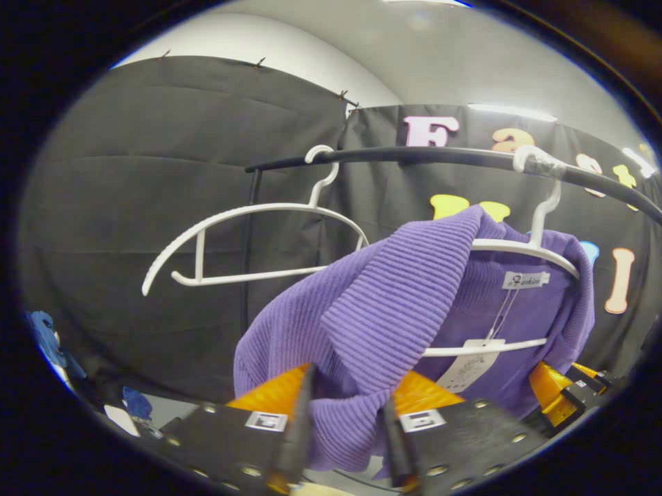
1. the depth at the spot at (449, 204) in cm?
I'd say 82.1 centimetres.
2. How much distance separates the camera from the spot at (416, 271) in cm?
That's 8.8 centimetres.
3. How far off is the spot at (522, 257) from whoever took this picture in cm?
Its depth is about 11.1 centimetres.
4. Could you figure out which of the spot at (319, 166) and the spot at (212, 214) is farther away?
The spot at (319, 166) sits farther back.
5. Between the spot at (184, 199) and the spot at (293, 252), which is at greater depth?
The farther one is the spot at (293, 252).
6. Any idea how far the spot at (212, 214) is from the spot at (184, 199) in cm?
Estimated: 13.9 centimetres.
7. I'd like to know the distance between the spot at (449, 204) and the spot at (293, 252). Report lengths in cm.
About 73.8 centimetres, straight-line.
